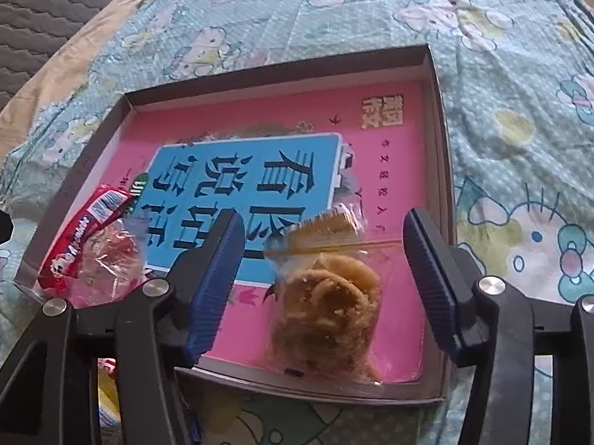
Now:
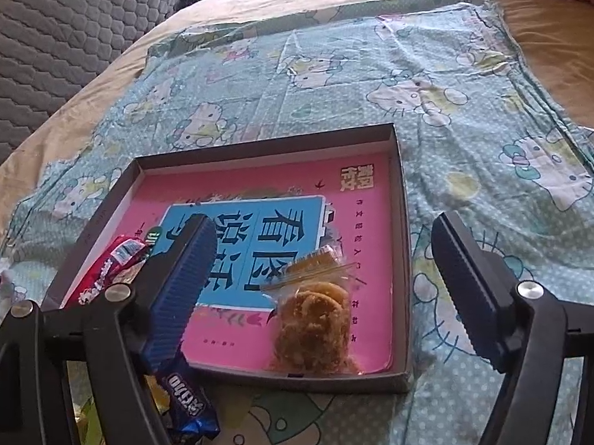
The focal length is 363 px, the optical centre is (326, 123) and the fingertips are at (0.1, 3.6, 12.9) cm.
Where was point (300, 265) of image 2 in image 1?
[307, 229]
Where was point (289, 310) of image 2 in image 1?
[295, 295]
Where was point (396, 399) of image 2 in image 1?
[422, 416]
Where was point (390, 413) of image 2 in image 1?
[413, 435]
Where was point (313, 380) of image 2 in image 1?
[321, 392]
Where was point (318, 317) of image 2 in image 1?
[333, 311]
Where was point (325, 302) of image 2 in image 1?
[346, 292]
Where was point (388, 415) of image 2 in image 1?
[410, 438]
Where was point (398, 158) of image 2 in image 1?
[436, 87]
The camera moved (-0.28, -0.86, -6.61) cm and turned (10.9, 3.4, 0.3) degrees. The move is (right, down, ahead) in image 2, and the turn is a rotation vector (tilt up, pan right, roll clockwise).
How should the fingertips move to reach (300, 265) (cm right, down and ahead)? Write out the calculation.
Same point in image 1: (307, 229)
Lens distortion: too large to triangulate
Depth by eye ≈ 22.5 cm
Right of the camera ≈ -1.7 cm
Down from the camera ≈ 9.3 cm
Offset = (right, down, depth) − fingertips = (-1.7, 9.3, 22.5) − (0.1, 3.6, 12.9) = (-1.8, 5.7, 9.6) cm
Between the fingers? no
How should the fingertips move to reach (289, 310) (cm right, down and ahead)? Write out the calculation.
Same point in image 1: (295, 295)
Lens distortion: significant, but it mostly cancels in the depth
Without the rotation = (295, 295) rotated by (-10.9, -3.4, -0.3) degrees = (269, 391)
Disparity in y = 391 − 310 = 81 px
Pixels from centre = 391 − 123 = 268 px
Depth = (focal length × move down − pixels from centre × move ahead) / disparity = (363 × (-0.86) − 268 × (-6.61)) / 81 = (-312.18 − (-1771.48)) / 81 = 1459.3 / 81 = 18.0 cm
Right of the camera ≈ -2.0 cm
Down from the camera ≈ 10.3 cm
Offset = (right, down, depth) − fingertips = (-2.0, 10.3, 18.0) − (0.1, 3.6, 12.9) = (-2.1, 6.7, 5.1) cm
Between the fingers? no
